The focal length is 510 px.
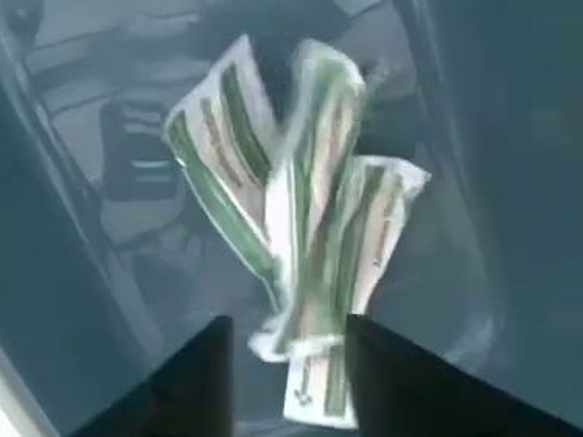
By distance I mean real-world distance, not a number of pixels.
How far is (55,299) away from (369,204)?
88 millimetres

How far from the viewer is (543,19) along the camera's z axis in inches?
4.71

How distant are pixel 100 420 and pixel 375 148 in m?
0.10

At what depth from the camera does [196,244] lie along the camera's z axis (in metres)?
0.15

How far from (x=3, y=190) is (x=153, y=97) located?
4.6 centimetres

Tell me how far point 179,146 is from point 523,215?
0.09 m

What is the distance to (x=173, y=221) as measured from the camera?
0.14 meters

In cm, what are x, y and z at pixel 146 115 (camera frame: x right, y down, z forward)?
(-3.9, -2.8, 13.4)

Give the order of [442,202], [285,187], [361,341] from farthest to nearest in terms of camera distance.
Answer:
1. [442,202]
2. [285,187]
3. [361,341]

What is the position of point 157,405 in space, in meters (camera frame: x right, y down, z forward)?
(-0.018, 0.025, 0.064)

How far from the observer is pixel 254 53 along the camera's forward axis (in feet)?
0.43

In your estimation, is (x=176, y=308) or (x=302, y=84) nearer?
(x=302, y=84)

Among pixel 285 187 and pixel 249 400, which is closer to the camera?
pixel 285 187

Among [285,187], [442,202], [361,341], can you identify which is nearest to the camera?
[361,341]

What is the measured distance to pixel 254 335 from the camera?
16.0cm

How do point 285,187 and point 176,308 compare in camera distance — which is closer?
point 285,187

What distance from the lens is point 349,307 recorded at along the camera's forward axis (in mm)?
136

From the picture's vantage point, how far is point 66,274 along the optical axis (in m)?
0.14

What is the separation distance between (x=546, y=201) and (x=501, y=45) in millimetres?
39

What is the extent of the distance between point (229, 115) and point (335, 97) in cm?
2.6

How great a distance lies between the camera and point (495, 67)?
0.13 meters

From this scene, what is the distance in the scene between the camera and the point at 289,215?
0.415 ft

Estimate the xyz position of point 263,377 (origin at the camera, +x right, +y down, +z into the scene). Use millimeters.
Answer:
(-10, 53, 167)
